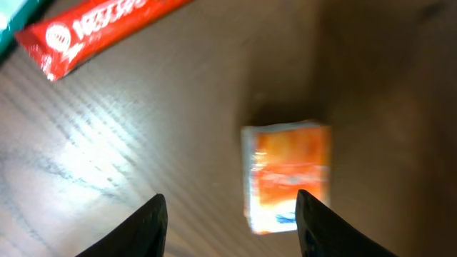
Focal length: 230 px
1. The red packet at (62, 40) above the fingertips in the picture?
yes
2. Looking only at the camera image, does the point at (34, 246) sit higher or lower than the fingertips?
lower
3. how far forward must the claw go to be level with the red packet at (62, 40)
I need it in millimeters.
80
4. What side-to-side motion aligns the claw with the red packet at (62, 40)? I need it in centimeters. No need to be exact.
left 10
